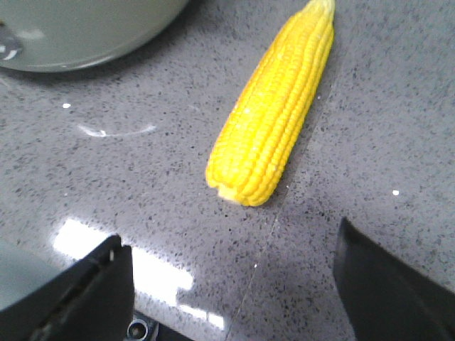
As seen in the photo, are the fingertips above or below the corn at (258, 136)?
Below
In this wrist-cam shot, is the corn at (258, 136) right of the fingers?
Yep
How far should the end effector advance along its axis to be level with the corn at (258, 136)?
122 millimetres
